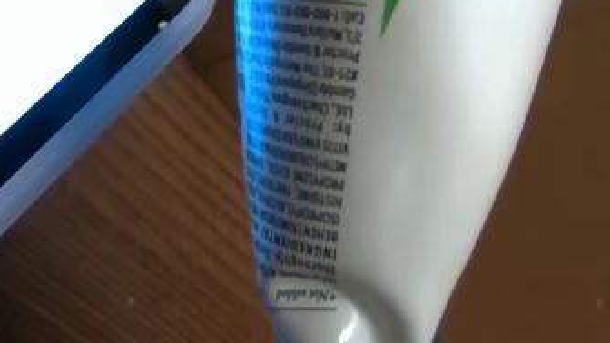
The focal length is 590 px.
(1) Depth reading at point (572, 9)?
Solution: 19.1 cm
(2) Is point (209, 238) nearer the camera than point (396, 106) is?
Solution: No
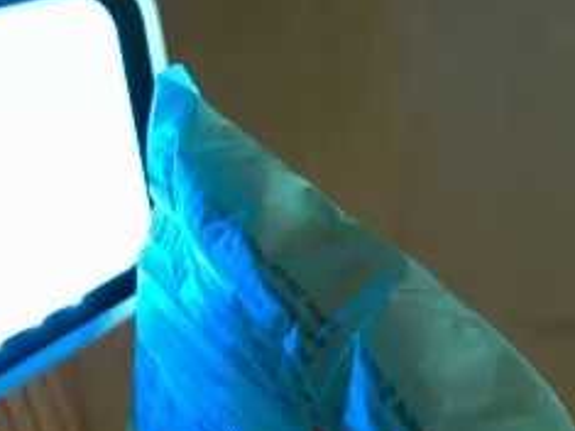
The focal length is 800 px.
(3) Depth reading at point (77, 251)?
Solution: 17.2 cm
(4) Is point (522, 135) nearer the camera than point (25, 226) is?
Solution: No
